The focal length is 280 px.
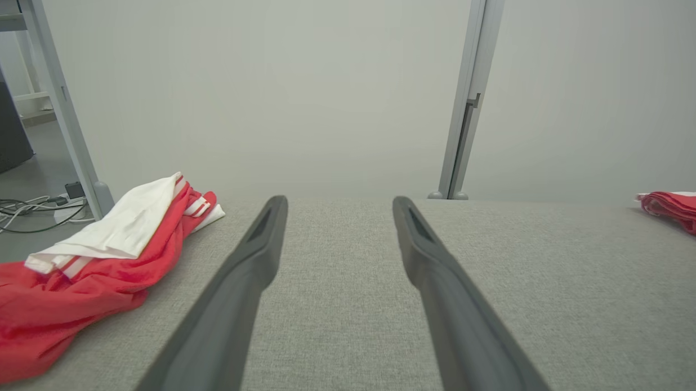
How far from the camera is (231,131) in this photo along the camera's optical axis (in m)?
0.690

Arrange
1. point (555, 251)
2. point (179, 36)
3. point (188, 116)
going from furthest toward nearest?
point (188, 116) → point (179, 36) → point (555, 251)

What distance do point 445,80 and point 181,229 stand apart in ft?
1.962

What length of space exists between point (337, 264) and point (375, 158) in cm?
45.4

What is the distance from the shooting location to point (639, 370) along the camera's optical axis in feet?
0.644

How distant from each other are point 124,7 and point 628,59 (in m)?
1.136

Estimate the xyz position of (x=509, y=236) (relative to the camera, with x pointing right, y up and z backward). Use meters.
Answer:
(0.206, -0.052, -0.350)

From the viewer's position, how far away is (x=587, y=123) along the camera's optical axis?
651mm

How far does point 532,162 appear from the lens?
704mm

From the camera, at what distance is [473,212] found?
1.351 ft

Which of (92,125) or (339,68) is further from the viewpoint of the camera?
(92,125)

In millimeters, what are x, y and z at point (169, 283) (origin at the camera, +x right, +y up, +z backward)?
(-178, -89, -273)

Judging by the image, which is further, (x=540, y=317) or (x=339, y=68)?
(x=339, y=68)

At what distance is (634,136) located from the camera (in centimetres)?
66.0

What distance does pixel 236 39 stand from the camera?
1.952 feet

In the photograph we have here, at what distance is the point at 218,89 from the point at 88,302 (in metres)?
0.567

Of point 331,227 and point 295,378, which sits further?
point 331,227

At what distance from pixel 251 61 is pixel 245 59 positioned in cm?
1.6

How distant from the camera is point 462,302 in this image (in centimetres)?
6.4

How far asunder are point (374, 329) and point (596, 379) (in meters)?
0.164

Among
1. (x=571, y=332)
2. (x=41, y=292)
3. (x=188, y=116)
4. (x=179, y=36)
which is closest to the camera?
(x=41, y=292)

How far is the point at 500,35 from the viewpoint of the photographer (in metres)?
0.575

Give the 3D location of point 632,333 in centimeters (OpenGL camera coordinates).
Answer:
(24.2, -11.8, -22.3)
